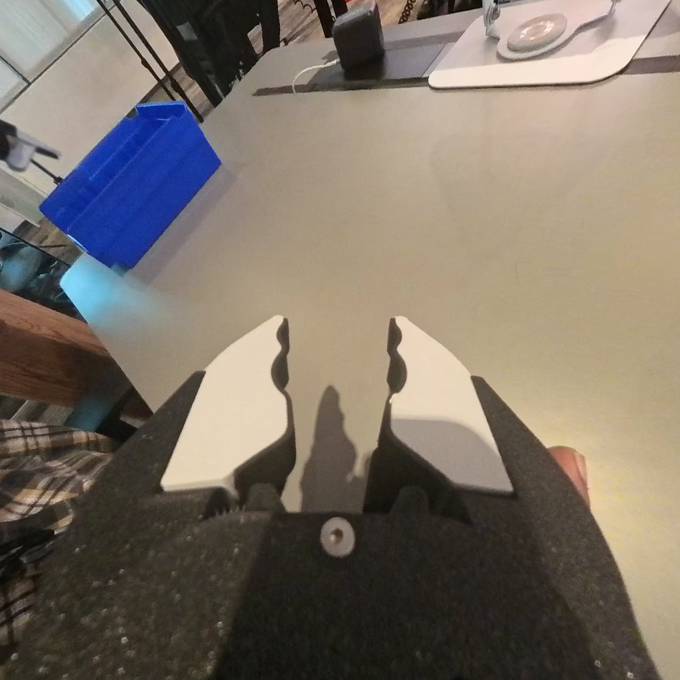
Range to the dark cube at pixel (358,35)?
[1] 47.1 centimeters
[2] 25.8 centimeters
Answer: [1]
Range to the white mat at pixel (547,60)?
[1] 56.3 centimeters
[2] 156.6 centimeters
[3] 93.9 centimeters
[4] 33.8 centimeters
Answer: [4]
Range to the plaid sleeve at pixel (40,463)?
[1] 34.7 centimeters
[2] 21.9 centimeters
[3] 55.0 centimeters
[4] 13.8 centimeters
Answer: [1]
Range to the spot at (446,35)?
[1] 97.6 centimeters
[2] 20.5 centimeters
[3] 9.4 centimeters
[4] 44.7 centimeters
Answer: [4]
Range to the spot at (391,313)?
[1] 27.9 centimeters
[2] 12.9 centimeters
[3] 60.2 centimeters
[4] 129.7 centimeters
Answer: [1]
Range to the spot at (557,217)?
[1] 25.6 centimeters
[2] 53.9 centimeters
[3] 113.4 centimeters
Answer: [1]
